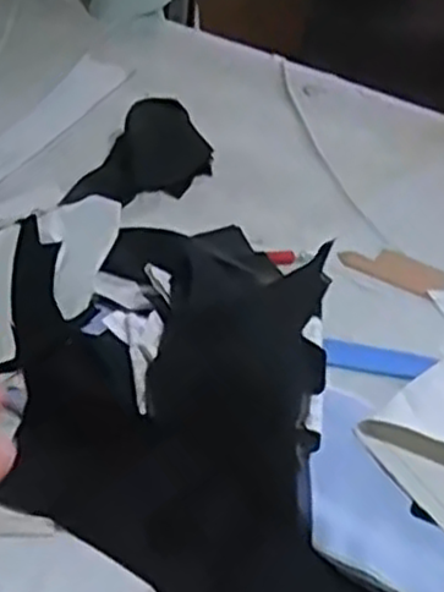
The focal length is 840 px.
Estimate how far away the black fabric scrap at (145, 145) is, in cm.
74.0
